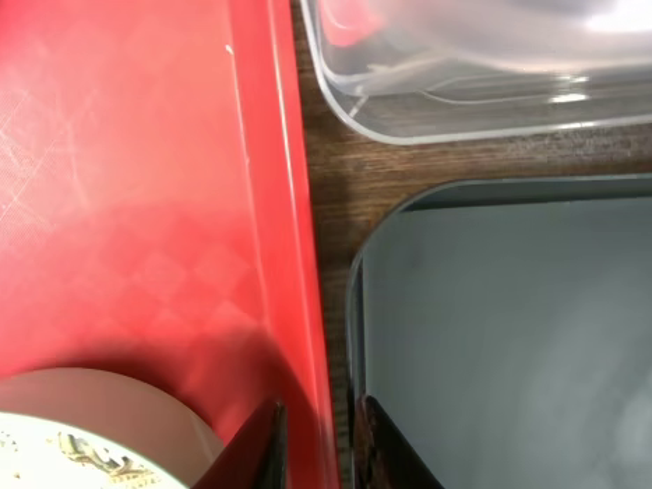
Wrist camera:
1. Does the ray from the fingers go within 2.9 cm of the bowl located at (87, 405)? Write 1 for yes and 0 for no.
0
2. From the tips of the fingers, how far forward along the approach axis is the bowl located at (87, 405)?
16 mm.
